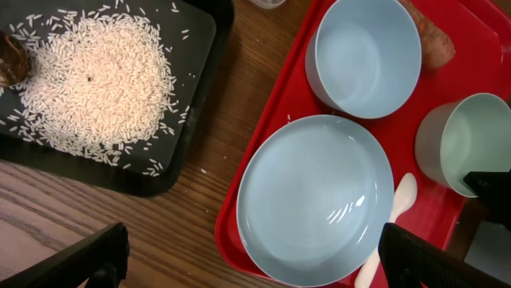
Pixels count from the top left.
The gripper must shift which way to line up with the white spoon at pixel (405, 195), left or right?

right

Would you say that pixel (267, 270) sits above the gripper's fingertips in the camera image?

no

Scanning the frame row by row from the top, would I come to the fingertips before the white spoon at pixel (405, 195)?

no

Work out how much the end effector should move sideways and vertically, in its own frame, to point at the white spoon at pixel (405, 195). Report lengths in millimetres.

right by 185 mm / down by 124 mm

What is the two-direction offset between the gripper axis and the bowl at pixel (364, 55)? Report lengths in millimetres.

right by 123 mm / up by 34 mm

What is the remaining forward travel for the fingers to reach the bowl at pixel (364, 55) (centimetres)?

roughly 23.6 cm

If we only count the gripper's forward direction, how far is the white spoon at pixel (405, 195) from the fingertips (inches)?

roughly 7.4 in

